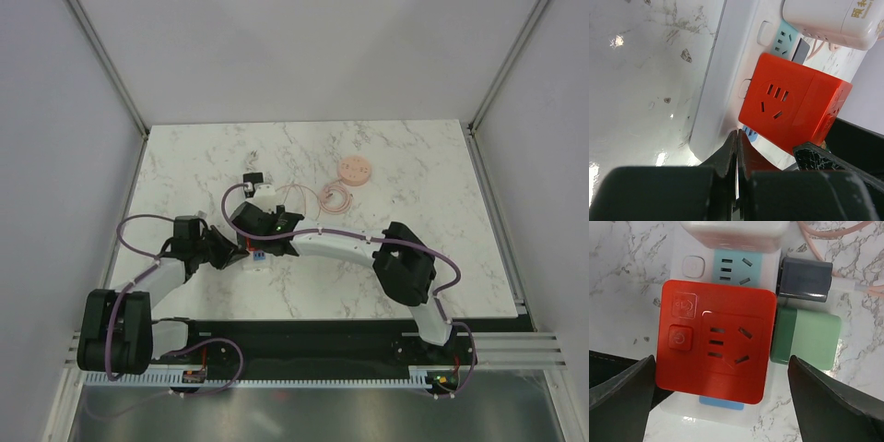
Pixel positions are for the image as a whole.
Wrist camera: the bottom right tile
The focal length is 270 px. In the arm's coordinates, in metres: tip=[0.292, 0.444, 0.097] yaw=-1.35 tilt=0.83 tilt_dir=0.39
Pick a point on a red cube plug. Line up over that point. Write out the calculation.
Red cube plug: at (715, 341)
Where the gripper would land: (721, 364)
Offset right in the picture ≈ -0.001 m
Offset up in the picture ≈ 0.014 m
Picture right, in the arm's axes = (cos(yaw), sin(yaw)) = (cos(-1.35), sin(-1.35)) = (0.219, -0.976)
Picture up, in the arm's axes = (-sin(yaw), cos(yaw)) = (0.976, 0.219)
Move = offset right * picture right + offset up * picture up = -0.001 * (0.219, -0.976) + 0.014 * (0.976, 0.219) = (0.013, 0.004) m
Goal = tip + move = (0.292, 0.444) + (0.013, 0.004) = (0.305, 0.448) m
Length of the move = sqrt(0.013^2 + 0.004^2) = 0.014 m
Lined up to begin with (within 0.02 m)? 0.014 < 0.02, so yes
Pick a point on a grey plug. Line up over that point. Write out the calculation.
Grey plug: at (804, 278)
Where the gripper would land: (721, 364)
Offset right in the picture ≈ 0.048 m
Offset up in the picture ≈ 0.052 m
Picture right, in the arm's axes = (cos(yaw), sin(yaw)) = (cos(-1.35), sin(-1.35)) = (0.219, -0.976)
Picture up, in the arm's axes = (-sin(yaw), cos(yaw)) = (0.976, 0.219)
Move = offset right * picture right + offset up * picture up = 0.048 * (0.219, -0.976) + 0.052 * (0.976, 0.219) = (0.061, -0.035) m
Goal = tip + move = (0.292, 0.444) + (0.061, -0.035) = (0.353, 0.409) m
Length of the move = sqrt(0.061^2 + (-0.035)^2) = 0.070 m
Lined up to begin with (within 0.02 m)? 0.070 >= 0.02, so no
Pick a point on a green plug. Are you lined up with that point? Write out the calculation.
Green plug: at (807, 339)
Where the gripper would land: (721, 364)
Offset right in the picture ≈ 0.051 m
Offset up in the picture ≈ 0.010 m
Picture right, in the arm's axes = (cos(yaw), sin(yaw)) = (cos(-1.35), sin(-1.35)) = (0.219, -0.976)
Picture up, in the arm's axes = (-sin(yaw), cos(yaw)) = (0.976, 0.219)
Move = offset right * picture right + offset up * picture up = 0.051 * (0.219, -0.976) + 0.010 * (0.976, 0.219) = (0.021, -0.048) m
Goal = tip + move = (0.292, 0.444) + (0.021, -0.048) = (0.313, 0.396) m
Length of the move = sqrt(0.021^2 + (-0.048)^2) = 0.052 m
Lined up (within 0.02 m)? 0.052 >= 0.02, so no
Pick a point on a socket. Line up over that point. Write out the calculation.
Socket: at (727, 414)
Where the gripper would land: (721, 364)
Offset right in the picture ≈ -0.005 m, after correcting for the viewing angle (in raw pixels, the point is right of the landing spot)
Offset up in the picture ≈ -0.047 m
Picture right, in the arm's axes = (cos(yaw), sin(yaw)) = (cos(-1.35), sin(-1.35)) = (0.219, -0.976)
Picture up, in the arm's axes = (-sin(yaw), cos(yaw)) = (0.976, 0.219)
Move = offset right * picture right + offset up * picture up = -0.005 * (0.219, -0.976) + (-0.047) * (0.976, 0.219) = (-0.047, -0.005) m
Goal = tip + move = (0.292, 0.444) + (-0.047, -0.005) = (0.245, 0.439) m
Length of the move = sqrt((-0.047)^2 + (-0.005)^2) = 0.047 m
Lined up to begin with (within 0.02 m)? 0.047 >= 0.02, so no
